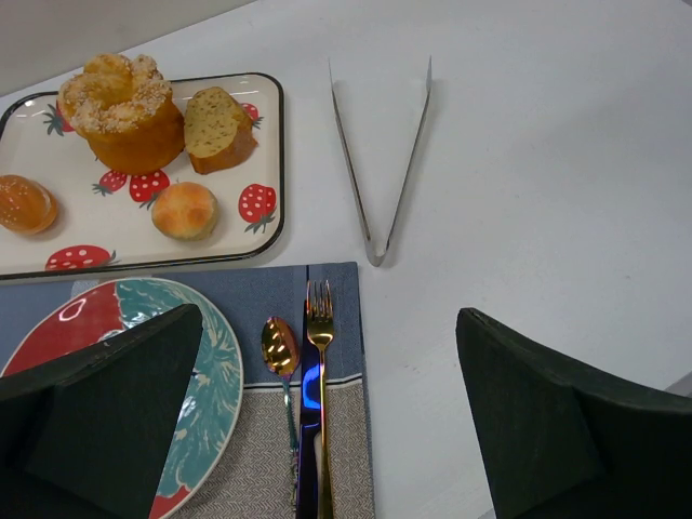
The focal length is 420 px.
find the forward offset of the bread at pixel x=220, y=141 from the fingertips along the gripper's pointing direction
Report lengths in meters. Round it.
Estimated 0.33 m.
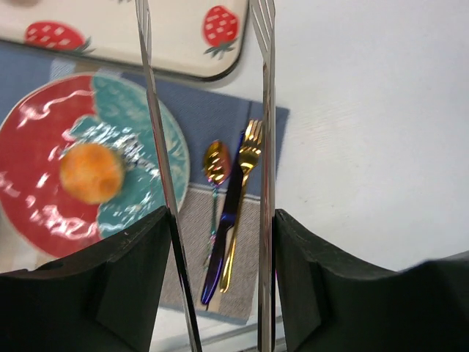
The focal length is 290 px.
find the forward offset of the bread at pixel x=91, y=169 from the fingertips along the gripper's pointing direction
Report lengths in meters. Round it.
Estimated 0.12 m.
